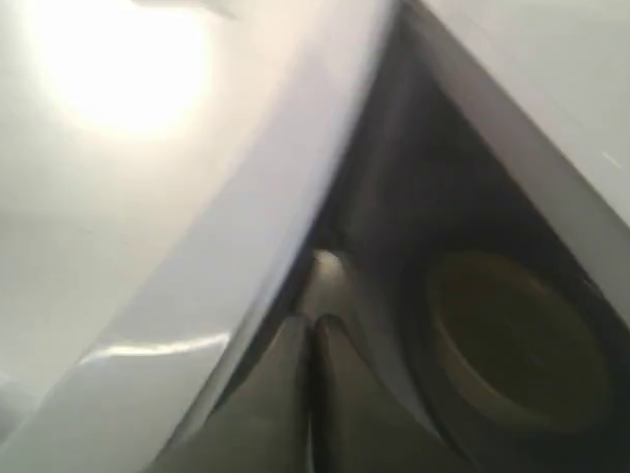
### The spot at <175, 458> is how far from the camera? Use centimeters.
6

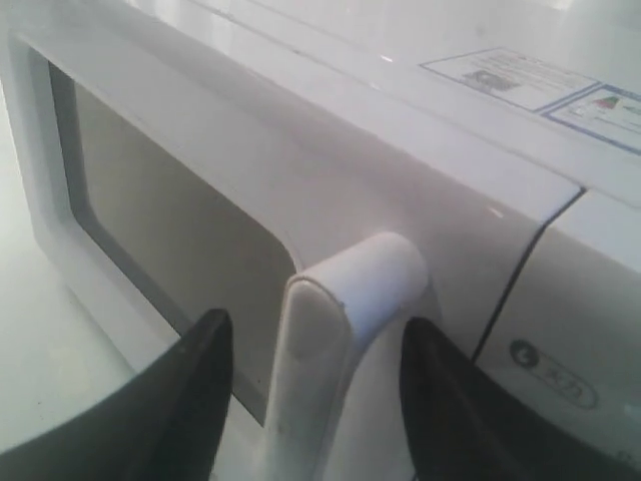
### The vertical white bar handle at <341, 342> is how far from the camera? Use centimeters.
10

